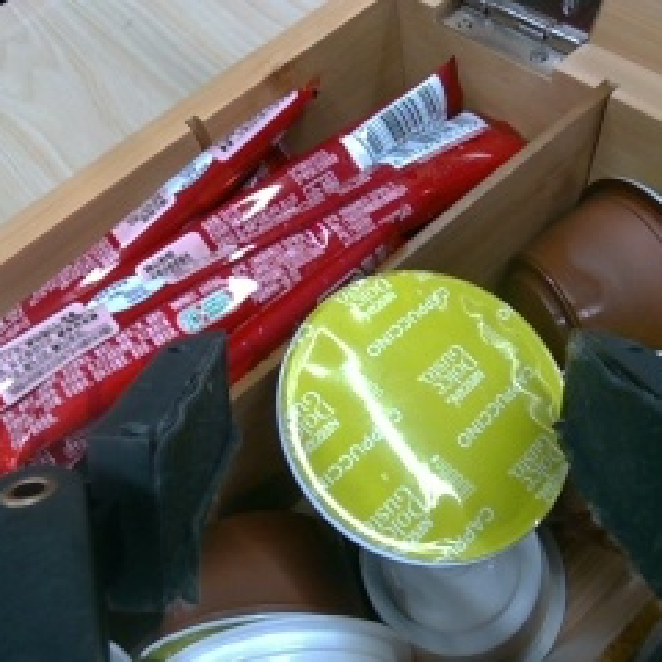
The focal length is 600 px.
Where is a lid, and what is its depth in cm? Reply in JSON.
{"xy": [420, 393], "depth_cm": 10.4}
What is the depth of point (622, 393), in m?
0.074
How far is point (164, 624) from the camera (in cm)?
11.0
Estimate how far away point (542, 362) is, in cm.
10.7
